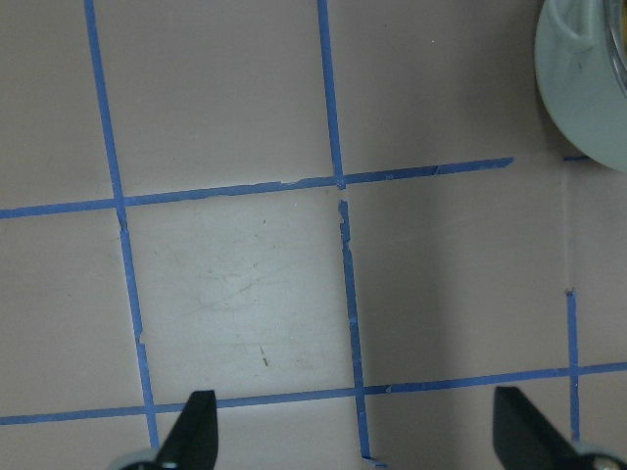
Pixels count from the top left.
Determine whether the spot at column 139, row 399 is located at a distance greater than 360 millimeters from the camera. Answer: Yes
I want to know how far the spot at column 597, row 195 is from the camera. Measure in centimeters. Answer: Maybe 47.8 centimeters.
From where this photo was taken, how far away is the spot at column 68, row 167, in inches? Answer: 18.9 inches from the camera.
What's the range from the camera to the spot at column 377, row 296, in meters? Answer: Looks like 0.495 meters.
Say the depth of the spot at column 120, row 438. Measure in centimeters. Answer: 51.9 centimeters.
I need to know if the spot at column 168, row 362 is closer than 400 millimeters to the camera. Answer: No
